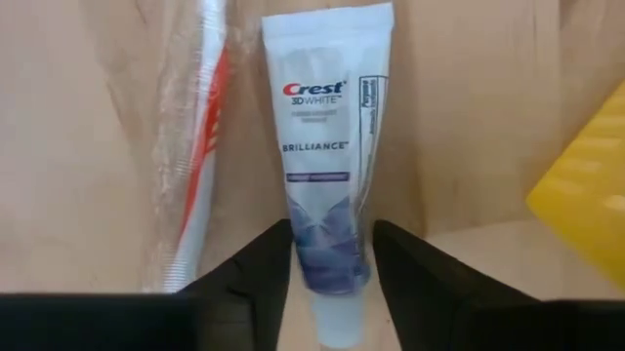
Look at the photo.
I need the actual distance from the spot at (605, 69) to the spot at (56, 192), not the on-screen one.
Roughly 17.5 centimetres.
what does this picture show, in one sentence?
a close-up of dark gripper fingers around a small tube of crest toothpaste, with a wrapped toothbrush beside it on a tan surface.
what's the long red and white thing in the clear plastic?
a wrapped toothbrush
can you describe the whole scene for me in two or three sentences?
a small white and purple tube of crest 3d white brilliance toothpaste lies on a tan surface, with the dark gripper fingers on either side of its lower end. to its left is a red and white toothbrush in clear plastic. part of something yellow shows at the right edge.
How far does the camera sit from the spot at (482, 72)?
Roughly 9.1 centimetres.
